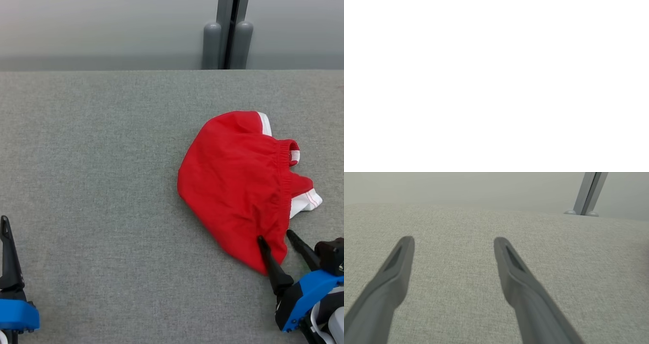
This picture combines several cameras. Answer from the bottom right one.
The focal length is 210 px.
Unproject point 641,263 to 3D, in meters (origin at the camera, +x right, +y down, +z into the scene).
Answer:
(0.184, 0.006, 0.298)

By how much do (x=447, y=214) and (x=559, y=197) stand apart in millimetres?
441

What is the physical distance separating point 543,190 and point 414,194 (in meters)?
0.432

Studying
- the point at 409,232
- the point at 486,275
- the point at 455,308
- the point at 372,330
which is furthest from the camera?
the point at 409,232

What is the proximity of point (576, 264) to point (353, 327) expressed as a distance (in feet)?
0.866

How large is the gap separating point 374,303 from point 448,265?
0.187m

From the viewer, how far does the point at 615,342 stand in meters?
0.205

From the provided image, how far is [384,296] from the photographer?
70 mm

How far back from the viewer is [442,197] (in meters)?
0.683

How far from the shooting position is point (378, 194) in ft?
2.225

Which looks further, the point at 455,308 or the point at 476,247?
the point at 476,247

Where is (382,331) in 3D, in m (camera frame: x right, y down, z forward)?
(-0.038, 0.025, 0.067)

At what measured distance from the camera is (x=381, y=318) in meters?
0.068

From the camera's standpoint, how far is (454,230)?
322mm

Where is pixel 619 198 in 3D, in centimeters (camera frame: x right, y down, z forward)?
(38.1, -18.6, 69.1)

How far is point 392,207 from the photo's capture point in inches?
15.11

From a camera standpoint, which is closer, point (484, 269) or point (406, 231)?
point (484, 269)

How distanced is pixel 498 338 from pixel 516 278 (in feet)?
0.413

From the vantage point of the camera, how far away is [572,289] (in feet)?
0.807

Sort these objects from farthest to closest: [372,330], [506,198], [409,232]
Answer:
1. [506,198]
2. [409,232]
3. [372,330]

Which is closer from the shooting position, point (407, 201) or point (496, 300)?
point (496, 300)

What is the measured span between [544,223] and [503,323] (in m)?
0.219

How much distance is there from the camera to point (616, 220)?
16.46 inches
